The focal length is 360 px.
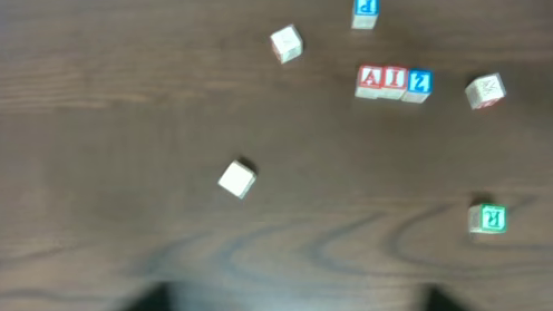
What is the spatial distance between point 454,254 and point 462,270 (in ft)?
0.07

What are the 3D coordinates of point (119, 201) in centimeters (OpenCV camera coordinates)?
(-19.9, 5.9, 46.9)

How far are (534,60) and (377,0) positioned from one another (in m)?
0.23

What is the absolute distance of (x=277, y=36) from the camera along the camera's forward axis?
0.48m

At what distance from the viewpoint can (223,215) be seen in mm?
456

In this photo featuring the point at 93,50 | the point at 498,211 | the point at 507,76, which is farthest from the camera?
the point at 93,50

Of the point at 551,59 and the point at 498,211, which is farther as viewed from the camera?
the point at 551,59

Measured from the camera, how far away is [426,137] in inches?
18.21

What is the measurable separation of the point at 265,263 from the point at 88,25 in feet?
1.36

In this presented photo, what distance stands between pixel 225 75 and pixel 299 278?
0.28m

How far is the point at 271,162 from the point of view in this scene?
1.536ft

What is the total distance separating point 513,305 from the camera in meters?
0.41

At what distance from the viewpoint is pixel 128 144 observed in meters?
0.49

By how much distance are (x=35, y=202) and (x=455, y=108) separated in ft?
1.84

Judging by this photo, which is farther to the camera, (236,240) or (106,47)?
(106,47)

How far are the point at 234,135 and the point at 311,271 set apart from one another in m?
0.20

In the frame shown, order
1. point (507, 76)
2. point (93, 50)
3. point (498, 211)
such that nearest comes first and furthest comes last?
point (498, 211) → point (507, 76) → point (93, 50)

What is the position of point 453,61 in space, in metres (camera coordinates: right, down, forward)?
(0.240, -0.127, 0.485)

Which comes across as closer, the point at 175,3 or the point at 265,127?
the point at 265,127

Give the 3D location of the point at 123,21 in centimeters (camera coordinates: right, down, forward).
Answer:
(-21.6, -18.9, 53.0)

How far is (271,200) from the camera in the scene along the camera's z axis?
0.46 m

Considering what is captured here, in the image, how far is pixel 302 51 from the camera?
0.50m

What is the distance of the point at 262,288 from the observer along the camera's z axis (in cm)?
43.2
